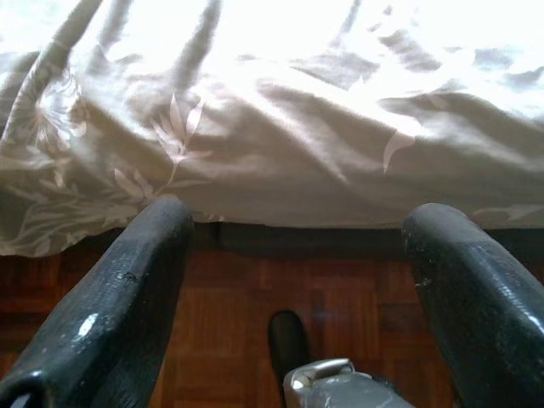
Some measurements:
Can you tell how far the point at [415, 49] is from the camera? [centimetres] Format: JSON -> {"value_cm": 26.7}
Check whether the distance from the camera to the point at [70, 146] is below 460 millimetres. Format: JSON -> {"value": true}
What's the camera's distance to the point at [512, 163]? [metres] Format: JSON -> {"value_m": 0.279}
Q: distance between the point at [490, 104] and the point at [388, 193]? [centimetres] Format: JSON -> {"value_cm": 10.1}
